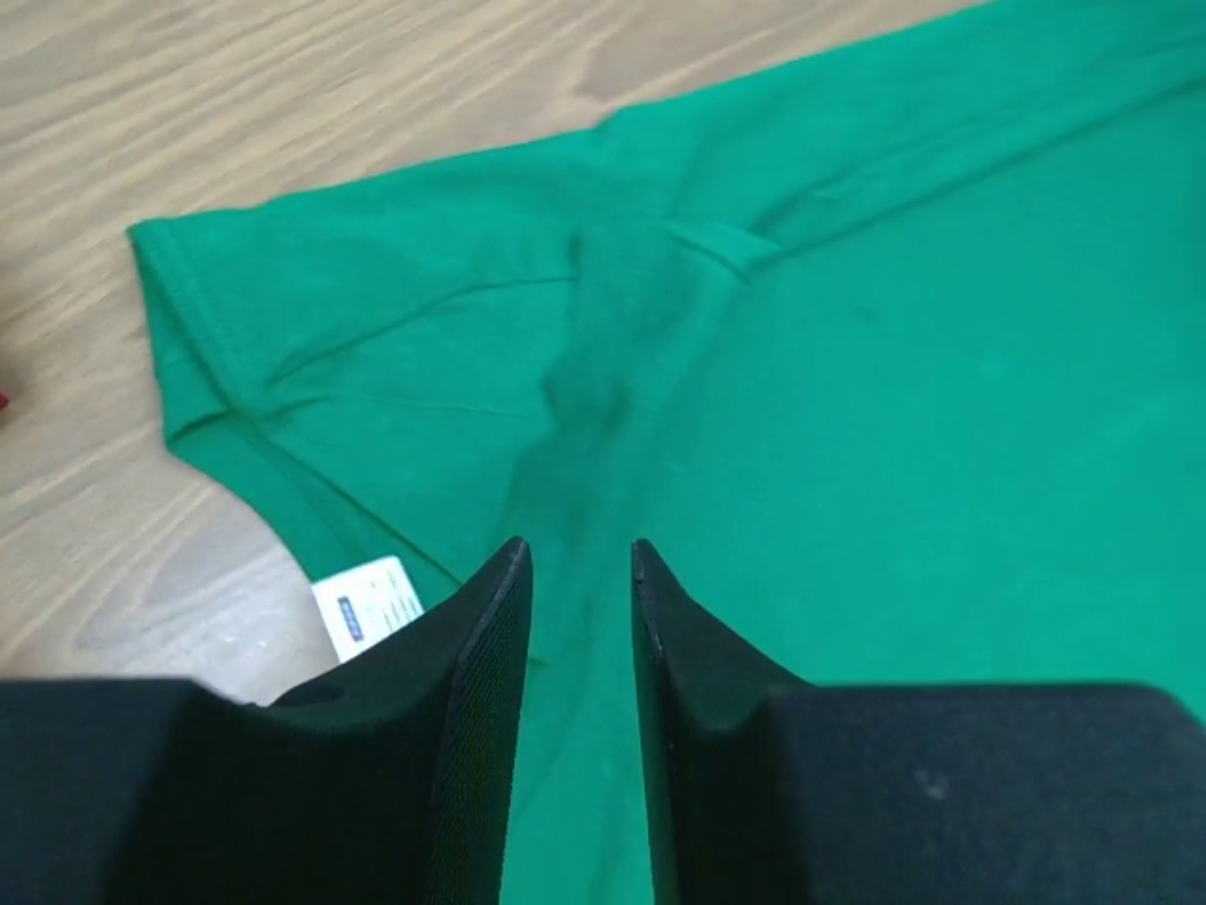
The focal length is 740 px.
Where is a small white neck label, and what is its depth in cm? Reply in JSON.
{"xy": [366, 602], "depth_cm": 25.5}
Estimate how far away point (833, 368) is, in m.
0.310
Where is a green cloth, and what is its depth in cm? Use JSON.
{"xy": [839, 325], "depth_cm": 31.3}
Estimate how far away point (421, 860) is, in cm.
6.8
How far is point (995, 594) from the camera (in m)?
0.318
